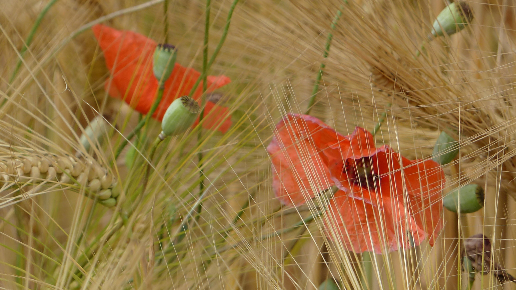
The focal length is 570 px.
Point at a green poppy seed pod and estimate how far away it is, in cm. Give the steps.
Position in the image: (180, 116)
Opposite edges: (161, 138), (194, 100)
Size in the image = sqrt((194 - 161)^2 + (138 - 100)^2) = 50 px
True size: about 1.6 cm
Distance from the camera = focal length * true size / size in the image = 570 * 1.6 / 50 = 18.2 cm
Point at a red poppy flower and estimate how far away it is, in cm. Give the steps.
Position in the image: (360, 182)
Opposite edges: (272, 141), (441, 228)
Size in the image = sqrt((441 - 272)^2 + (228 - 141)^2) = 190 px
True size: about 6.1 cm
Distance from the camera = focal length * true size / size in the image = 570 * 6.1 / 190 = 18.3 cm
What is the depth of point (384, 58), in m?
0.196
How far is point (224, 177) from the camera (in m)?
0.219
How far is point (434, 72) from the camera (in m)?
0.199
